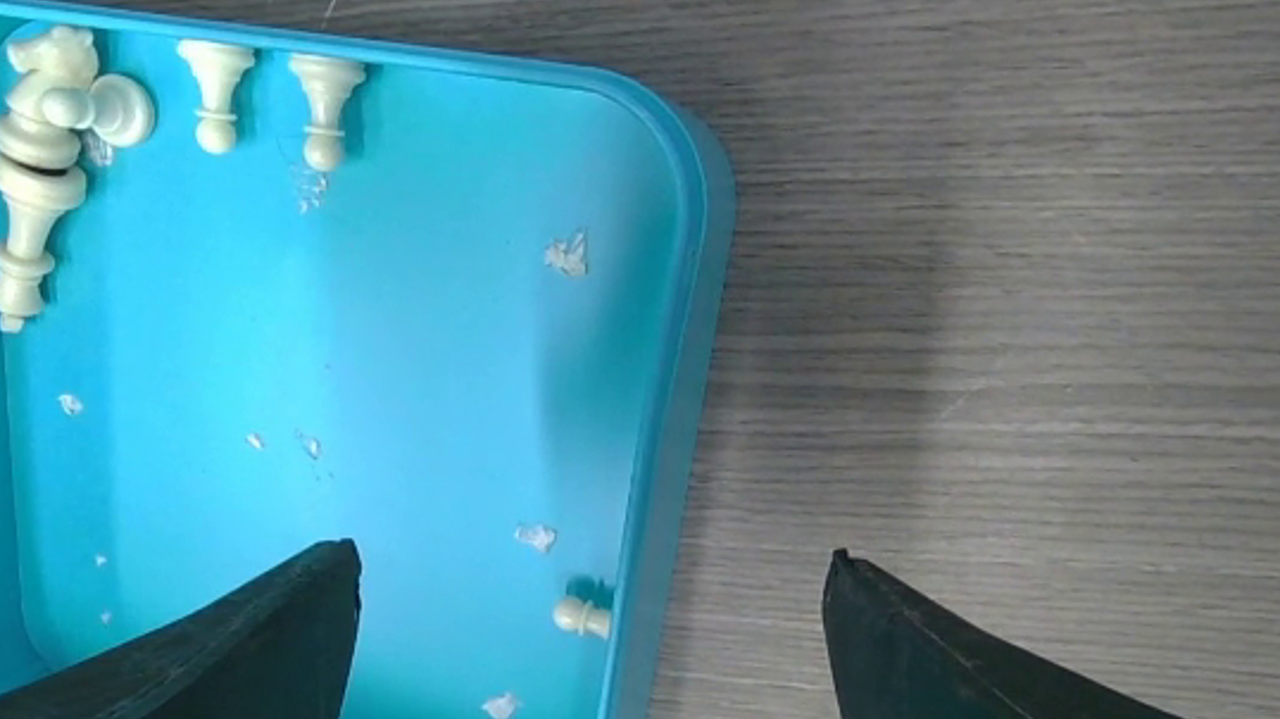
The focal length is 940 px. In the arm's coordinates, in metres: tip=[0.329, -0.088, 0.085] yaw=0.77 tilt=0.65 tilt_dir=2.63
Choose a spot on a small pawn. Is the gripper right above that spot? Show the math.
Small pawn: at (579, 617)
Going straight down, the gripper lands at: (601, 548)
Offset right in the picture ≈ -0.017 m
Offset up in the picture ≈ -0.039 m
Picture right, in the arm's axes = (cos(yaw), sin(yaw)) = (cos(0.77), sin(0.77)) = (0.718, 0.696)
Picture up, in the arm's axes = (-sin(yaw), cos(yaw)) = (-0.696, 0.718)
Move = offset right × picture right + offset up × picture up = -0.017 × (0.718, 0.696) + (-0.039) × (-0.696, 0.718) = (0.015, -0.040) m
Target = tip + move = (0.329, -0.088) + (0.015, -0.040) = (0.344, -0.128) m
Distance to move = √(0.015² + (-0.040)²) = 0.043 m
Lined up (within 0.02 m)? 0.043 ≥ 0.02, so no
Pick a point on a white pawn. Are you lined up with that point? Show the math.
White pawn: at (329, 77)
Going straight down, the gripper lands at: (601, 548)
Offset right in the picture ≈ -0.068 m
Offset up in the picture ≈ 0.082 m
Picture right, in the arm's axes = (cos(yaw), sin(yaw)) = (cos(0.77), sin(0.77)) = (0.718, 0.696)
Picture up, in the arm's axes = (-sin(yaw), cos(yaw)) = (-0.696, 0.718)
Move = offset right × picture right + offset up × picture up = -0.068 × (0.718, 0.696) + 0.082 × (-0.696, 0.718) = (-0.106, 0.012) m
Target = tip + move = (0.329, -0.088) + (-0.106, 0.012) = (0.223, -0.076) m
Distance to move = √((-0.106)² + 0.012²) = 0.107 m
Lined up (within 0.02 m)? 0.107 ≥ 0.02, so no
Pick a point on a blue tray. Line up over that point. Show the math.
Blue tray: at (293, 355)
Going straight down, the gripper lands at: (601, 548)
Offset right in the picture ≈ -0.090 m
Offset up in the picture ≈ 0.021 m
Picture right, in the arm's axes = (cos(yaw), sin(yaw)) = (cos(0.77), sin(0.77)) = (0.718, 0.696)
Picture up, in the arm's axes = (-sin(yaw), cos(yaw)) = (-0.696, 0.718)
Move = offset right × picture right + offset up × picture up = -0.090 × (0.718, 0.696) + 0.021 × (-0.696, 0.718) = (-0.079, -0.048) m
Target = tip + move = (0.329, -0.088) + (-0.079, -0.048) = (0.250, -0.136) m
Distance to move = √((-0.079)² + (-0.048)²) = 0.092 m
Already lined up (within 0.02 m)? 0.092 ≥ 0.02, so no
